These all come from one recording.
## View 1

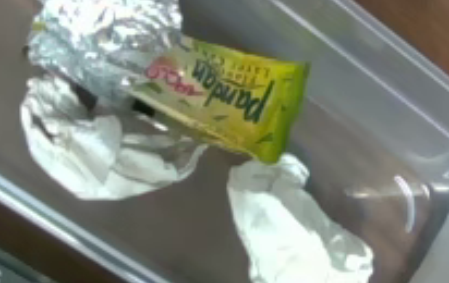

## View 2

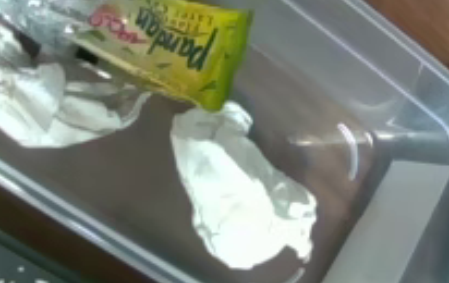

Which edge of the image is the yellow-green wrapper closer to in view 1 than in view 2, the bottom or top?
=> Bottom
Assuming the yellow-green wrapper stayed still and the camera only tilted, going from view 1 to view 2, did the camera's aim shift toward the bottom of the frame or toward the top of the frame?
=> Toward the bottom of the frame
